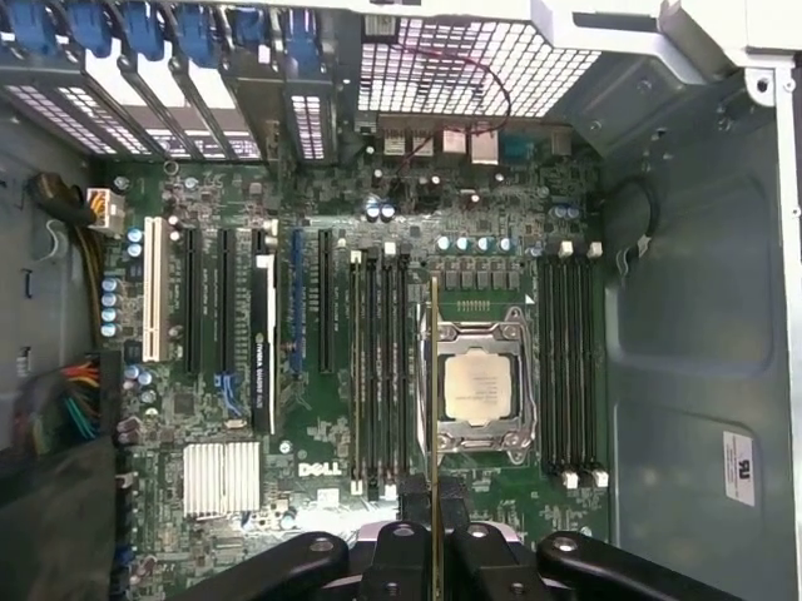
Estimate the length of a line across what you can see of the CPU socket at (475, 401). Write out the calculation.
Physical size: about 8.3 cm
Endpoints: (473, 322), (477, 451)
Apparent size = sqrt((477 - 473)^2 + (451 - 322)^2) = 129 px
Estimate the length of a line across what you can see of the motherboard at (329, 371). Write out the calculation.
Physical size: about 30.3 cm
Endpoints: (124, 382), (603, 357)
Apparent size = sqrt((603 - 124)^2 + (382 - 357)^2) = 480 px
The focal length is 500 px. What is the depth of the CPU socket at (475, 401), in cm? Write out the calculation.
Depth = focal length * physical size / apparent size = 500 * 8.3 / 129 = 32.2 cm
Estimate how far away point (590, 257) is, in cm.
32.4
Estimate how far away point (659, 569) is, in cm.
10.0
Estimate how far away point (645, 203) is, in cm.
28.9
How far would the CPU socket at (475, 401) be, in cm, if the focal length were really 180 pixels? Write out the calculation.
Depth = focal length * physical size / apparent size = 180 * 8.3 / 129 = 11.6 cm
